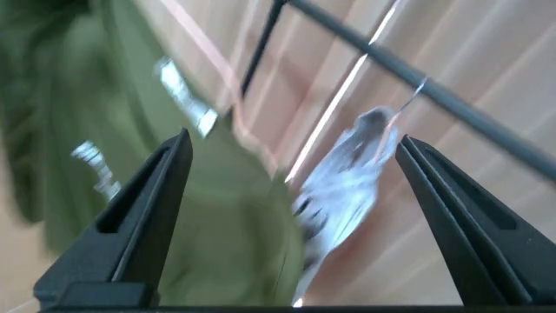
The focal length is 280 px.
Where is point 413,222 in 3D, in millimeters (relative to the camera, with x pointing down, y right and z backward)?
(166, 361, -747)

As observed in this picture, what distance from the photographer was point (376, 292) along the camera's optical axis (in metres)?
0.90

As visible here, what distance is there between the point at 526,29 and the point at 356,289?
82.8 cm

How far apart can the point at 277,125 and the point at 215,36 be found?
37.6 cm

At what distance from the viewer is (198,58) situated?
1038 millimetres

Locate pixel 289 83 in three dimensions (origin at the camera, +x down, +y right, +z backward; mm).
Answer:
(-225, 38, -841)

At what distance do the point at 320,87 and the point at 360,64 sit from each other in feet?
0.42

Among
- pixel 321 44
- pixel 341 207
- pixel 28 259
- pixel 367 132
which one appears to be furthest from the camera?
pixel 28 259

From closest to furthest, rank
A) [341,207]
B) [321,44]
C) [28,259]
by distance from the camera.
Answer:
[341,207], [321,44], [28,259]

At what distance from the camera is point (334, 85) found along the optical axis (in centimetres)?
75.0

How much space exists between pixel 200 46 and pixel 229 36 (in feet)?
0.52

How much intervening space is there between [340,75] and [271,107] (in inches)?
10.58

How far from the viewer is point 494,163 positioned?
0.59 m

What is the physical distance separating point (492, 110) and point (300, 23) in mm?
498

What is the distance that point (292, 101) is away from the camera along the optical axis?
0.85 m

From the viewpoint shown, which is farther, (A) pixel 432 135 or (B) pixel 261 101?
(B) pixel 261 101

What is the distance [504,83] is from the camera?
1.761ft

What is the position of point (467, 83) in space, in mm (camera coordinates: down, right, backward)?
(-158, 392, -574)

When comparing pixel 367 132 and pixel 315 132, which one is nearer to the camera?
pixel 367 132

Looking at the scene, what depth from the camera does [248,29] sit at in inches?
33.70

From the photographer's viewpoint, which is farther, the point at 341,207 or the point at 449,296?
the point at 449,296

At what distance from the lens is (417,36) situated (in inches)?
23.69

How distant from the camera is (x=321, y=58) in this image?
2.452ft
